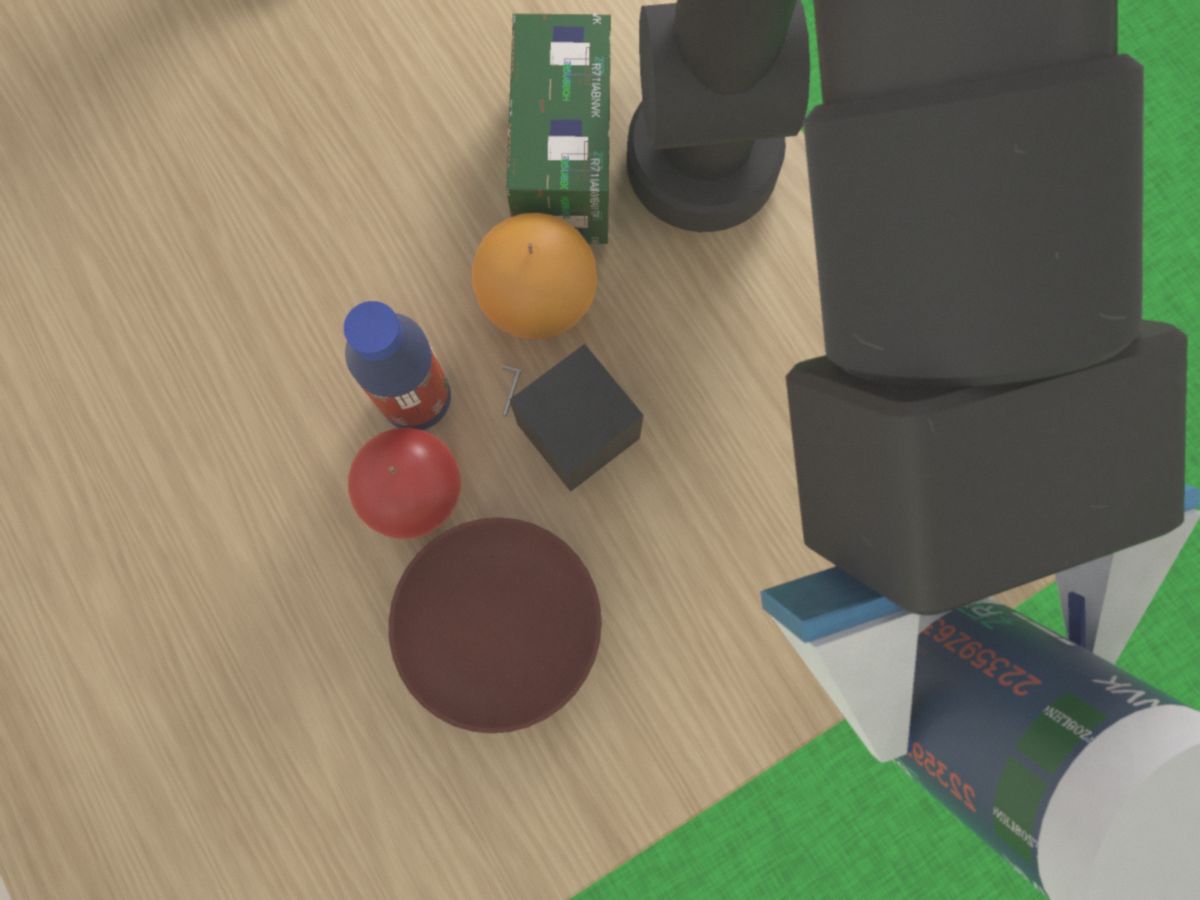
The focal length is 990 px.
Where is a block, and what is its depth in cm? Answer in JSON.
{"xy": [577, 417], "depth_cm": 60.2}
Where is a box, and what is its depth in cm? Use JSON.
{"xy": [560, 120], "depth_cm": 62.9}
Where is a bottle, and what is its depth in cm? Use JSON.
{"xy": [1056, 757], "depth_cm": 22.8}
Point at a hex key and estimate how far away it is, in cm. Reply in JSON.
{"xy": [513, 386], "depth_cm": 66.5}
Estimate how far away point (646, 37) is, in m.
0.579
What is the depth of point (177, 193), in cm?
70.2
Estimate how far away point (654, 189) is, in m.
0.666
